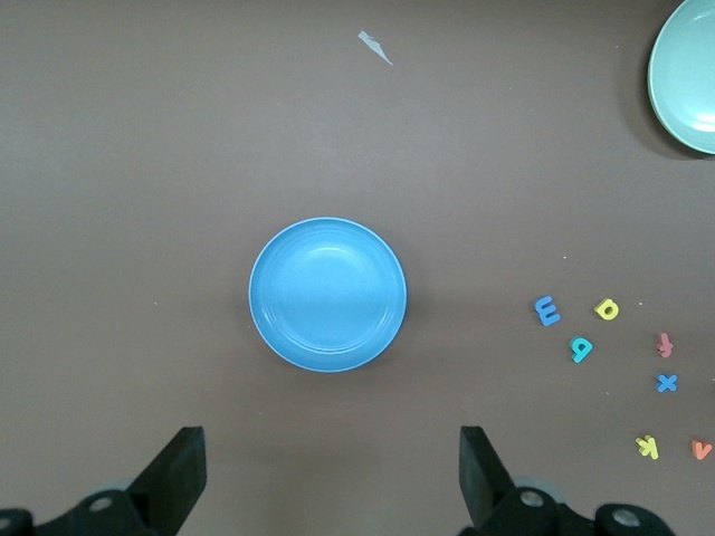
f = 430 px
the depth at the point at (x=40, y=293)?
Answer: About 572 mm.
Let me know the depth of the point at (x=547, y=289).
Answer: About 567 mm.
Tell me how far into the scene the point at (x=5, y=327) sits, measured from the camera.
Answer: About 579 mm.
